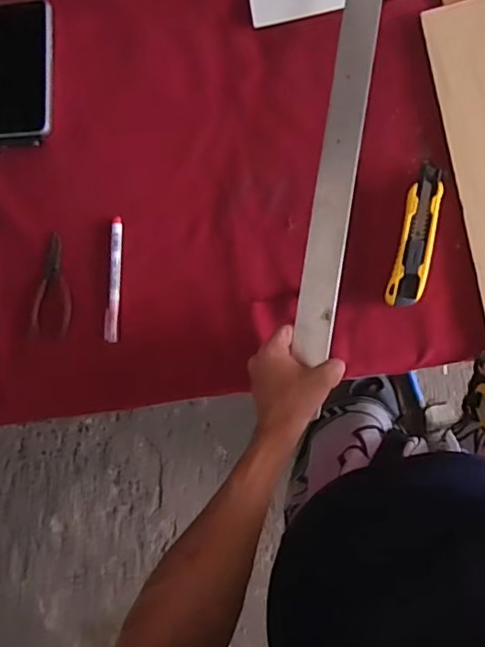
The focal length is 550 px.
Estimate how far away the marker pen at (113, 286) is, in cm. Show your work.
Edge pixels: (116, 216), (110, 342)
Actual size parallel to the image plane ≈ 14.2 cm
Size in pixels = √((116 − 110)² + (342 − 216)²) = 126 px
Distance = focal length × actual size ÷ size in pixels = 550 × 14.2 ÷ 126 = 62.0 cm
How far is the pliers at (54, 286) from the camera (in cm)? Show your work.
Edge pixels: (55, 232), (37, 337)
Actual size parallel to the image plane ≈ 12.1 cm
Size in pixels = √((55 − 37)² + (337 − 232)²) = 107 px
Distance = focal length × actual size ÷ size in pixels = 550 × 12.1 ÷ 107 = 62.2 cm
